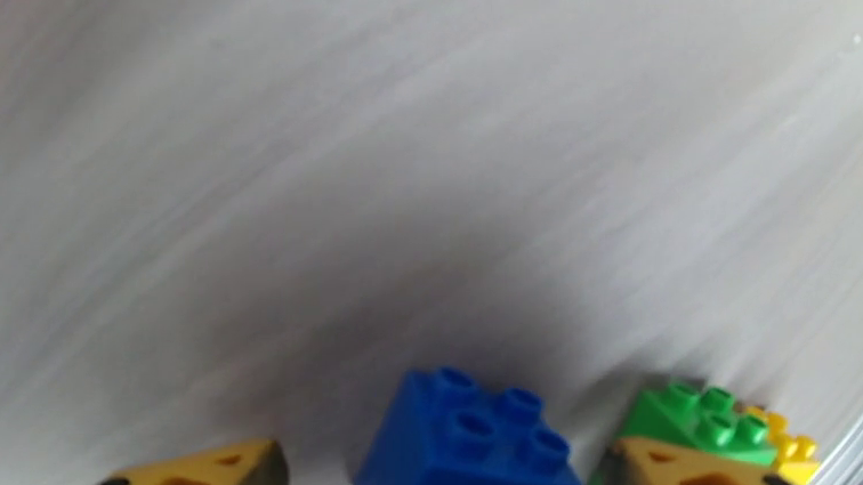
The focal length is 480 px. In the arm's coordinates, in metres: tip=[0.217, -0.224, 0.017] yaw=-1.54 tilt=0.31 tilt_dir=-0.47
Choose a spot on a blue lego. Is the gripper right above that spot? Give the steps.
Blue lego: pixel (465, 481)
Spot straight below the gripper: (446, 471)
Gap right in the image ~ -0.001 m
Gap up in the image ~ 0.013 m (measured parallel to the ground, though from here the point appears below the landing spot)
Image right, in the arm's axes = (cos(yaw), sin(yaw)) = (cos(-1.54), sin(-1.54)) = (0.031, -1.000)
Image up, in the arm's axes = (-sin(yaw), cos(yaw)) = (1.000, 0.031)
Move = gap right * image right + gap up * image up = -0.001 * (0.031, -1.000) + 0.013 * (1.000, 0.031) = (0.013, 0.001) m
Goal = tip + move = (0.217, -0.224) + (0.013, 0.001) = (0.230, -0.223) m
Distance to move = sqrt(0.013**2 + 0.001**2) = 0.013 m
Lined up (within 0.02 m)? 0.013 < 0.02, so yes
